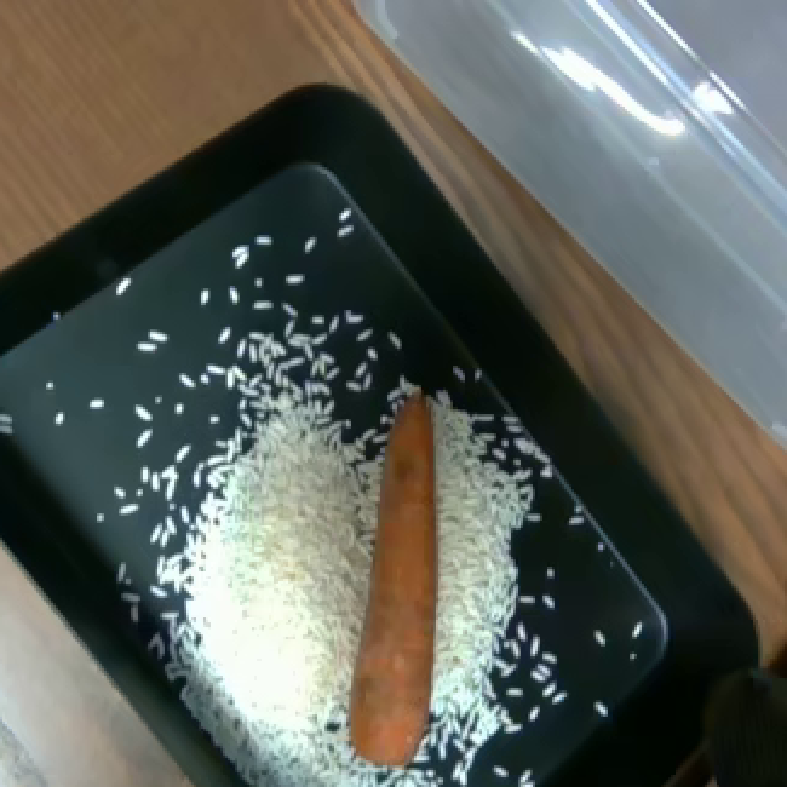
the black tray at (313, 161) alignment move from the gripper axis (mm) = left: 8 / up: 34
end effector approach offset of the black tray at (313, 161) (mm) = 250
